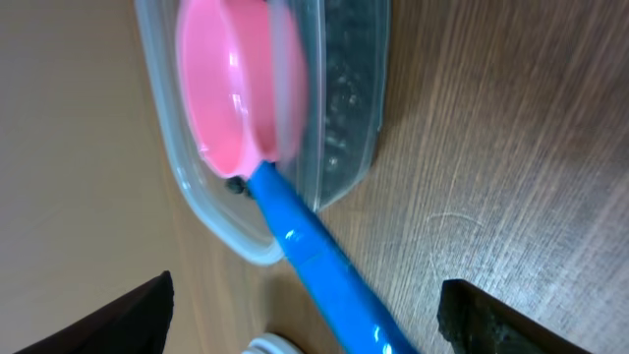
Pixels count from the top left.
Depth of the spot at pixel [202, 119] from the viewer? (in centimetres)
16.1 centimetres from the camera.
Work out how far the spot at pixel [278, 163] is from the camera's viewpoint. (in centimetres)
10.7 centimetres or so.
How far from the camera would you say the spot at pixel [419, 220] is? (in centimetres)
16.4 centimetres from the camera.
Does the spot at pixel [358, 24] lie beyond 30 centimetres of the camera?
No.
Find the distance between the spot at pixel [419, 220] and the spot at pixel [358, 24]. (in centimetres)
9.9 centimetres or so.
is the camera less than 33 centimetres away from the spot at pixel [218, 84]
Yes.
